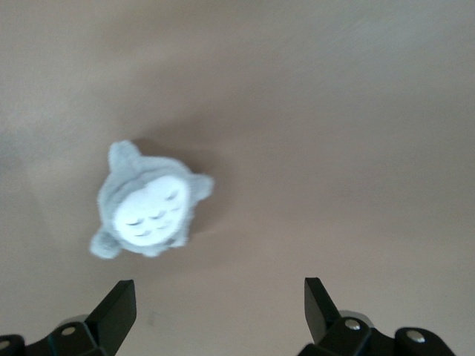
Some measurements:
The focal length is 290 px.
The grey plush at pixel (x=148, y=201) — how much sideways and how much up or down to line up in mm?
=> left 67 millimeters / up 31 millimeters
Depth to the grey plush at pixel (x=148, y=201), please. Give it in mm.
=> 246 millimeters
